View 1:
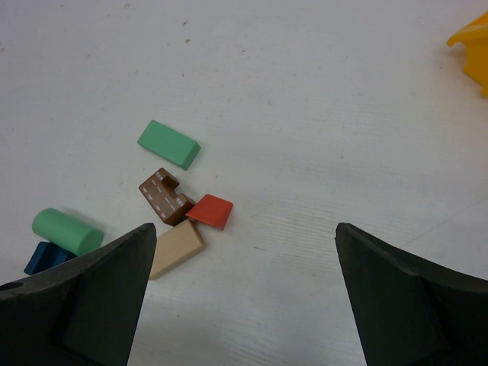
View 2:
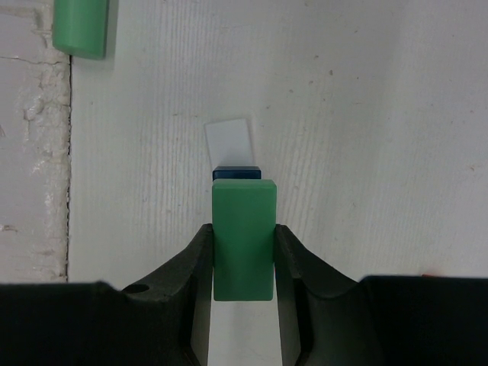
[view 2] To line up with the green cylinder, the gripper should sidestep left.
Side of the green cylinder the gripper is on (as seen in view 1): right
